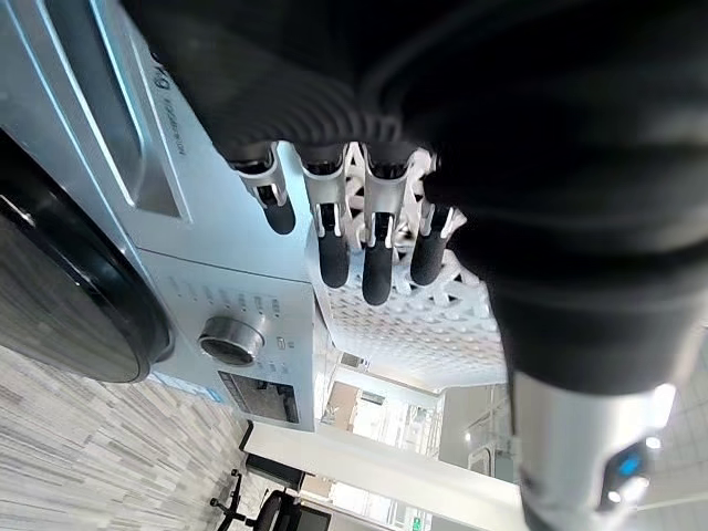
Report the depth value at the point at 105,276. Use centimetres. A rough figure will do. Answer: 26 centimetres
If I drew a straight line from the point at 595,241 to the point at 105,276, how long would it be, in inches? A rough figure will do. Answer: 12 inches
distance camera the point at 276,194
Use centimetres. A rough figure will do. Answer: 14 centimetres
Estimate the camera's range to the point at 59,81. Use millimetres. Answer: 166 millimetres
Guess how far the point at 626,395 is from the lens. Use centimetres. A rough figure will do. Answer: 6 centimetres
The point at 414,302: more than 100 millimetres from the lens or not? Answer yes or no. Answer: yes
